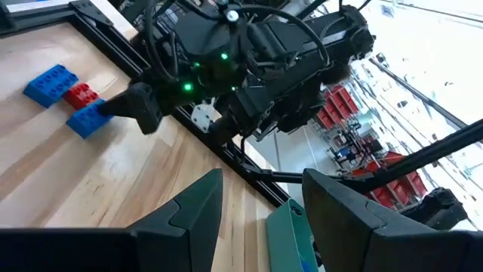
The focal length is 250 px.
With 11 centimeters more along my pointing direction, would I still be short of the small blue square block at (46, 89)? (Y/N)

Y.

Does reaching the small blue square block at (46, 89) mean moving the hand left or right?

Left.

